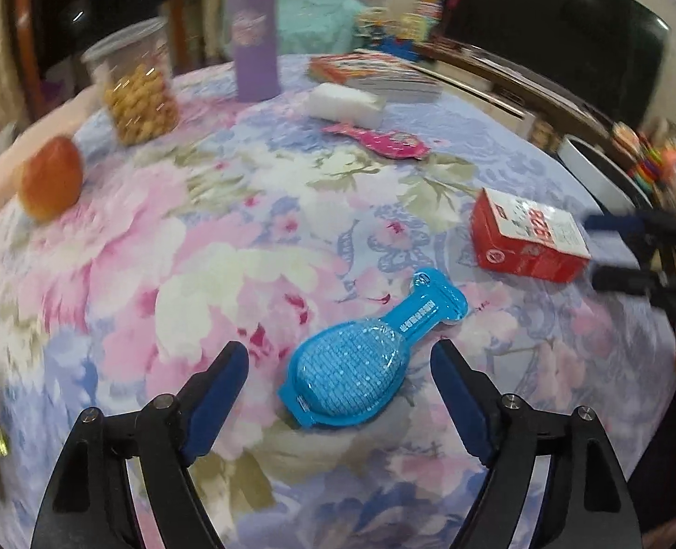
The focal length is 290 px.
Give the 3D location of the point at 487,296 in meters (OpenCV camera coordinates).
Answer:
(0.090, 0.014, 0.156)

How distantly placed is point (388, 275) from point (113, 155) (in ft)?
1.146

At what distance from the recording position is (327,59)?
379mm

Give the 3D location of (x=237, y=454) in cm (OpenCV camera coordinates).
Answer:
(-4.4, 7.9, 10.2)

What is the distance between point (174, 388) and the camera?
0.117 meters

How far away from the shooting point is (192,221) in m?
0.179

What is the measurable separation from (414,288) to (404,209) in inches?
2.68

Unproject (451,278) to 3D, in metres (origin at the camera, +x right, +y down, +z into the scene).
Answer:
(0.068, 0.003, 0.163)

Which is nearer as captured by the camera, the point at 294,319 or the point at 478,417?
the point at 478,417

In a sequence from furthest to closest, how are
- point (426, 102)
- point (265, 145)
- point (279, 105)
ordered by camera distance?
point (426, 102) > point (279, 105) > point (265, 145)

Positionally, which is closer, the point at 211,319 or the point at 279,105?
the point at 211,319

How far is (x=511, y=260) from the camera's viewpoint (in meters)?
0.156

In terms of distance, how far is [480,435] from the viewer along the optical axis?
6.4cm

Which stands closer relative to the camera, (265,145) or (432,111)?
(265,145)

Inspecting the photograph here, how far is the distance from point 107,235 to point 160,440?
19.1 centimetres

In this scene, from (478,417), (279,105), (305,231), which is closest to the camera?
(478,417)

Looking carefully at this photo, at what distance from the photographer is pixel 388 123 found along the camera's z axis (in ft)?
0.951

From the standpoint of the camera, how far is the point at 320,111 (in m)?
0.270

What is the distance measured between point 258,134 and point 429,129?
190 mm

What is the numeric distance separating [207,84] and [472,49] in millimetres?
1438

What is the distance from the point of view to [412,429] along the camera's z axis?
11.3cm

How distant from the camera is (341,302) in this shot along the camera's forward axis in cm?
15.1

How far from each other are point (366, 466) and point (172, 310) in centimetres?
12.7
